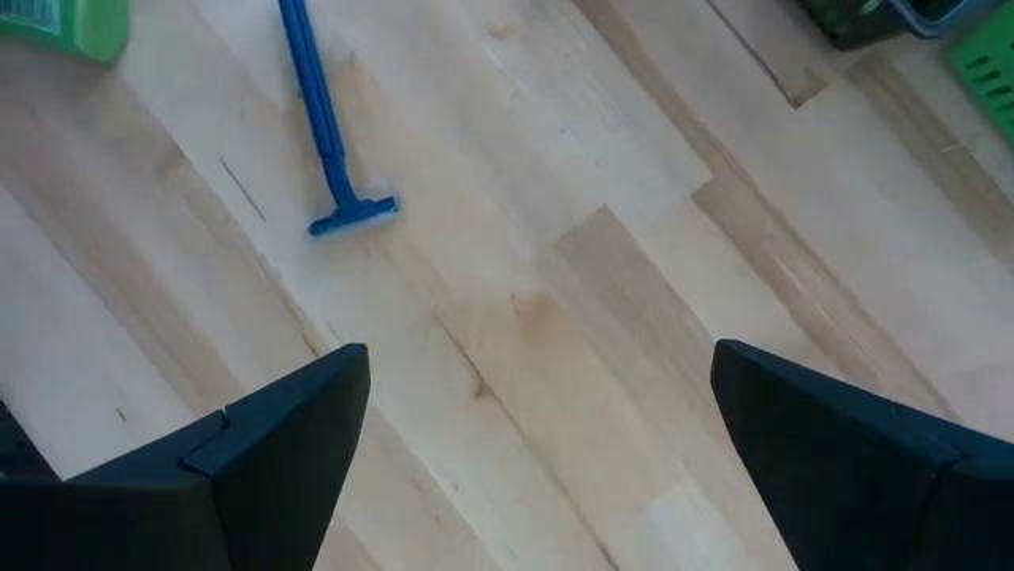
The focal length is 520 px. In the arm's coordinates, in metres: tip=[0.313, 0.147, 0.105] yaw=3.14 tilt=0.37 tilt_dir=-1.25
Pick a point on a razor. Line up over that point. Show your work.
Razor: pixel (325, 118)
Where the gripper would land: (561, 326)
Offset right in the picture: about -0.099 m
Offset up in the picture: about 0.088 m
Picture right, in the arm's axes = (cos(yaw), sin(yaw)) = (cos(3.14), sin(3.14)) = (-1.000, 0.002)
Picture up, in the arm's axes = (-sin(yaw), cos(yaw)) = (-0.002, -1.000)
Move = offset right * picture right + offset up * picture up = -0.099 * (-1.000, 0.002) + 0.088 * (-0.002, -1.000) = (0.099, -0.088) m
Goal = tip + move = (0.313, 0.147) + (0.099, -0.088) = (0.412, 0.059) m
Distance to move = sqrt(0.099^2 + (-0.088)^2) = 0.132 m
Lined up before the move (within 0.02 m)? 0.132 >= 0.02, so no
